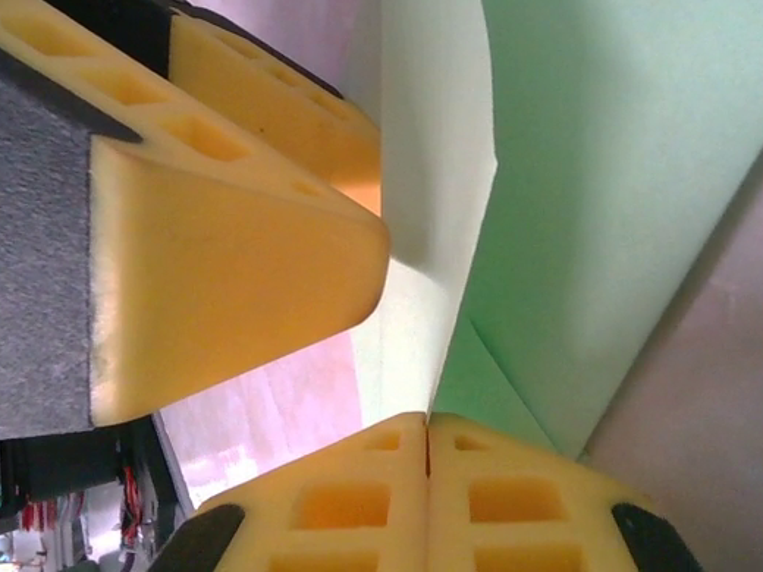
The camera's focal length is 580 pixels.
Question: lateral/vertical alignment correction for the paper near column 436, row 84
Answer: 2 millimeters right and 50 millimeters up.

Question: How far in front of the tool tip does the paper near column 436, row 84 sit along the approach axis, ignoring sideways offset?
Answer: Around 36 millimeters forward.

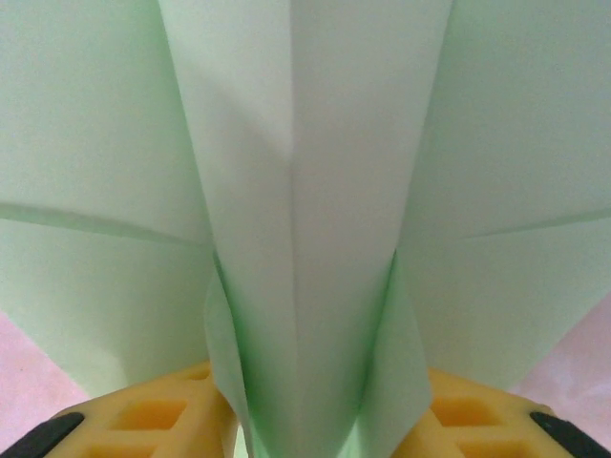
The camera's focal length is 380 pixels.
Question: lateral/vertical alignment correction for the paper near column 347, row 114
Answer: 6 millimeters right and 64 millimeters up.

